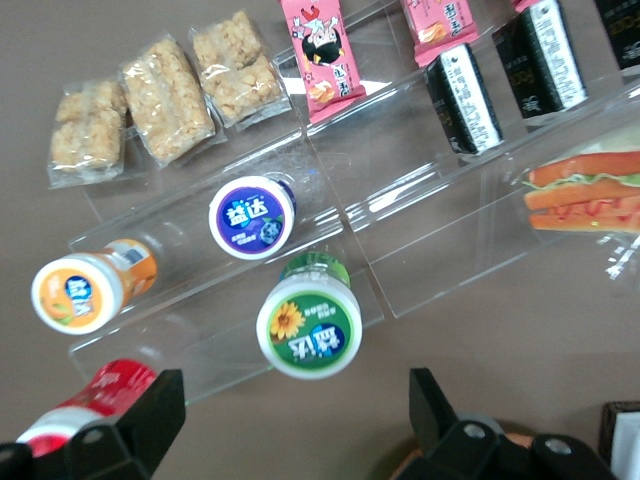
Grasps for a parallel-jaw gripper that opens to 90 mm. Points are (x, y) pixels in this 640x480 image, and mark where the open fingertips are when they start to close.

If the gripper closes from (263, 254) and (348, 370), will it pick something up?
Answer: Yes

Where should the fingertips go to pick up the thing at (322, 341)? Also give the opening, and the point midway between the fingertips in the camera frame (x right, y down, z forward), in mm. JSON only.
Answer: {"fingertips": [[247, 304], [376, 316]], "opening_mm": 77, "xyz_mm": [-7, 41, 228]}

